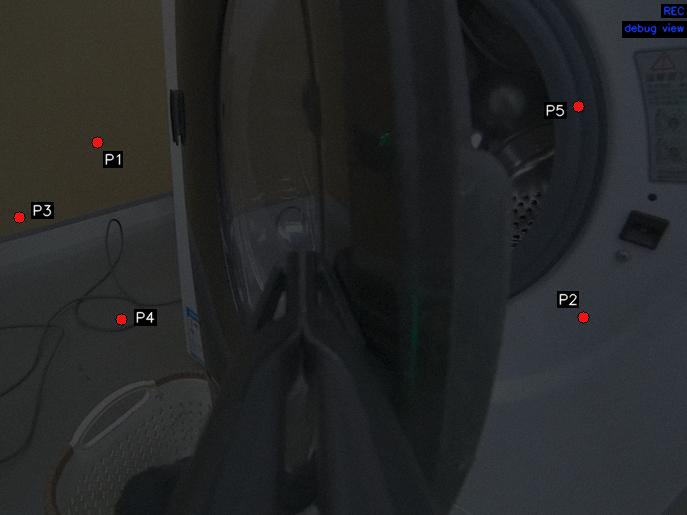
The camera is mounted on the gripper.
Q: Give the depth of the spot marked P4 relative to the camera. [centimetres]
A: 84.6
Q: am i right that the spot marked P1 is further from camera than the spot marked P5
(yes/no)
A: yes
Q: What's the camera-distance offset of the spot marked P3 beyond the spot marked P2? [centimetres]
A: 56.9
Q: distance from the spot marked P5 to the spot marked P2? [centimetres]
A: 15.7
